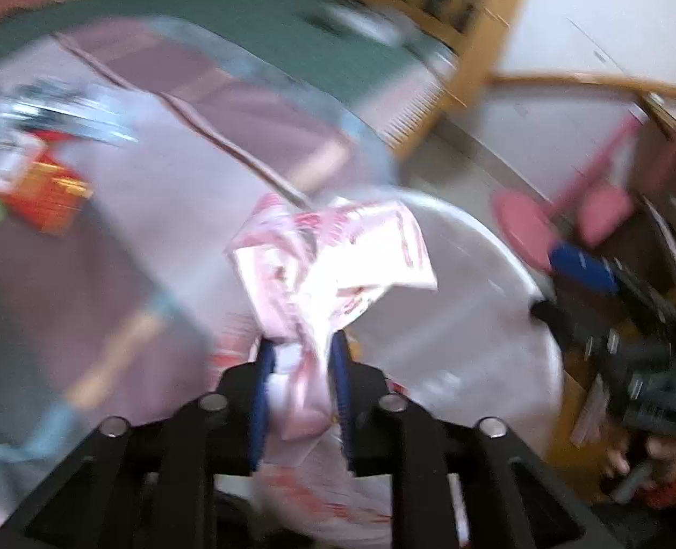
how far behind the crumpled pink-and-white plastic wrapper near (x=333, y=258), depth-wise, is the round white plastic trash basket near (x=467, y=247) (inches)? Leave out the unit.
7.3
how far behind point (x=303, y=286), depth-wise, is point (x=83, y=76) (inches)? Leave out the unit.
7.8
how far behind point (x=150, y=164), depth-wise, is point (x=513, y=166) (inches)? Leave out the unit.
38.0
